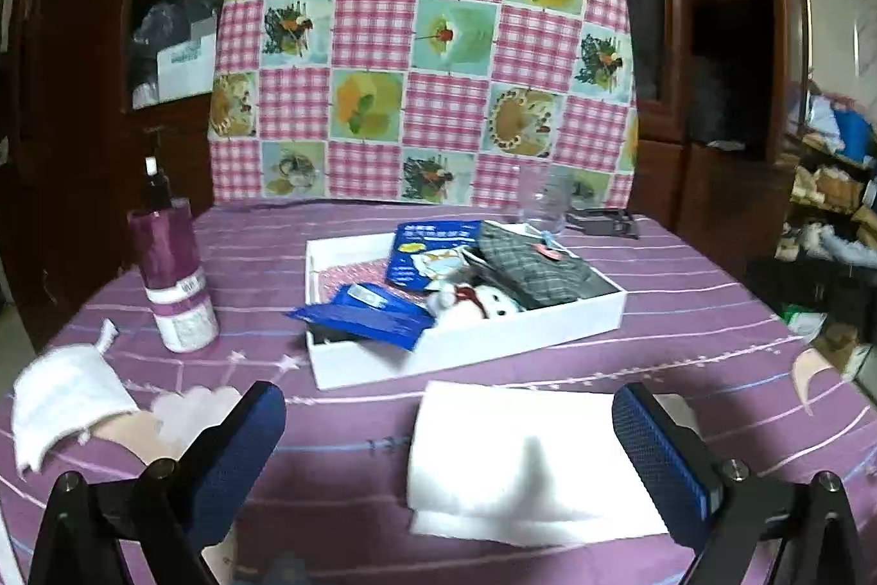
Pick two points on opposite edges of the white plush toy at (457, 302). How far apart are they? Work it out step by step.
True span: about 6.5 cm
Endpoints: (428, 308), (507, 294)
Apparent span = sqrt((507 - 428)^2 + (308 - 294)^2) = 80 px
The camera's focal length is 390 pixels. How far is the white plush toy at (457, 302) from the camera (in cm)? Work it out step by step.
Distance from the camera = focal length * true span / apparent span = 390 * 6.5 / 80 = 31.7 cm
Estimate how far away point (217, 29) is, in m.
0.50
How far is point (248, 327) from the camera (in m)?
0.33
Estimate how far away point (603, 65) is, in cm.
51.9
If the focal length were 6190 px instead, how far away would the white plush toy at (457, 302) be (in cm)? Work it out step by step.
Distance from the camera = focal length * true span / apparent span = 6190 * 6.5 / 80 = 502.9 cm
